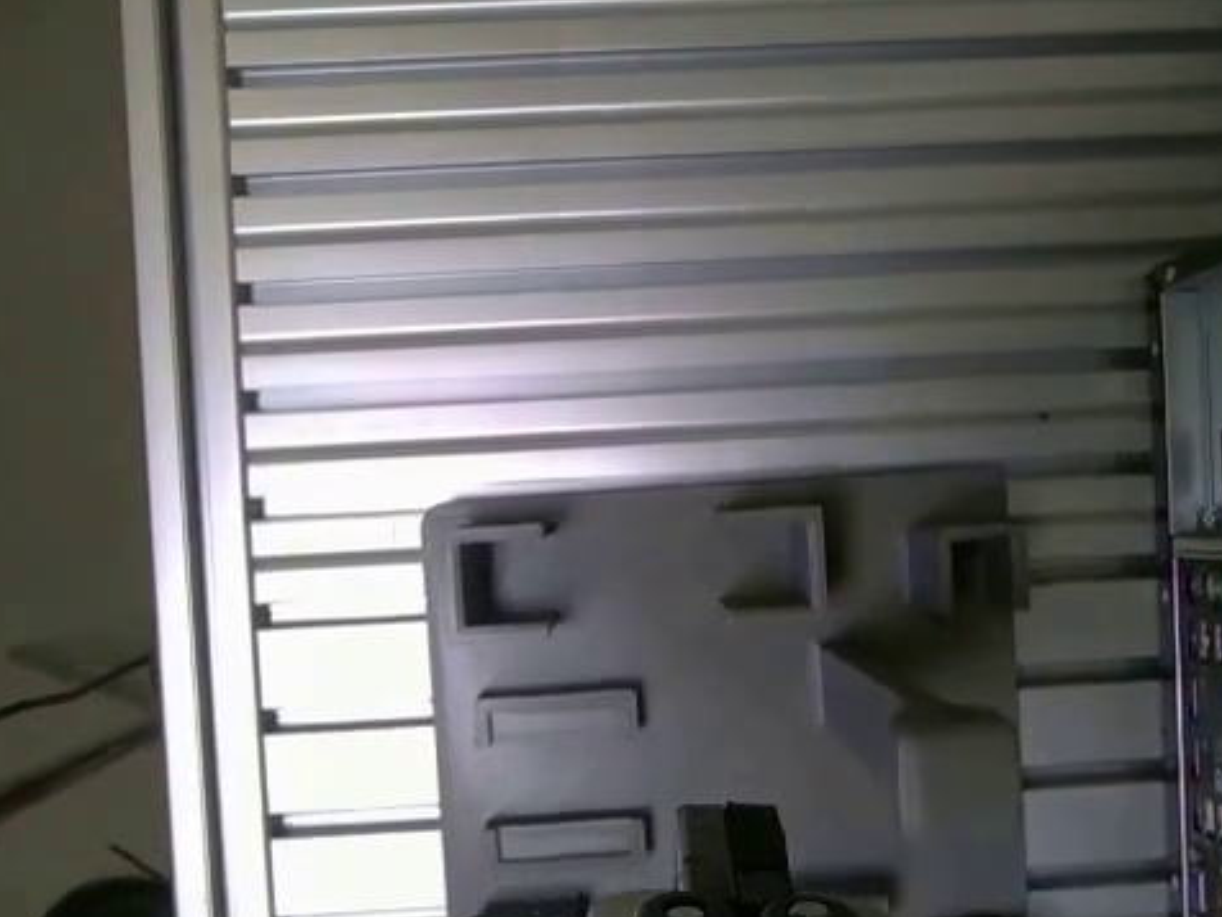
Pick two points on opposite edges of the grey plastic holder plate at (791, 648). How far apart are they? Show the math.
True size ≈ 21.4 cm
Opposite edges: (439, 736), (1015, 699)
Size in pixels = sqrt((1015 - 439)^2 + (736 - 699)^2) = 577 px
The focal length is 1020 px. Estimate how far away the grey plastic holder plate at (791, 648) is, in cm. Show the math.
Depth = focal length * true size / size in pixels = 1020 * 21.4 / 577 = 37.8 cm
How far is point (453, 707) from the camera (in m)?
0.37
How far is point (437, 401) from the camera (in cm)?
37.7
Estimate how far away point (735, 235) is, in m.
0.38
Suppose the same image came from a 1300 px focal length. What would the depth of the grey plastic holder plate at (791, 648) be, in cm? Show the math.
Depth = focal length * true size / size in pixels = 1300 * 21.4 / 577 = 48.2 cm
